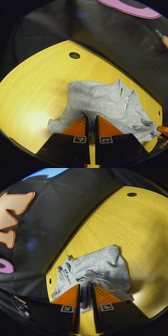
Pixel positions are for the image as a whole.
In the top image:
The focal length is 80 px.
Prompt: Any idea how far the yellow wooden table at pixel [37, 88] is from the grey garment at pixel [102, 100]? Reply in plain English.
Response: A string stretched from the yellow wooden table at pixel [37, 88] to the grey garment at pixel [102, 100] would measure 8.2 inches.

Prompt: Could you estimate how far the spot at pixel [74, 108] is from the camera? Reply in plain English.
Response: The range from the camera to the spot at pixel [74, 108] is 7.2 inches.

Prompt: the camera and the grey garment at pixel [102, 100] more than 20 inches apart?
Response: no

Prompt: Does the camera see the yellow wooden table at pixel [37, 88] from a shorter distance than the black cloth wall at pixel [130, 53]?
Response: yes

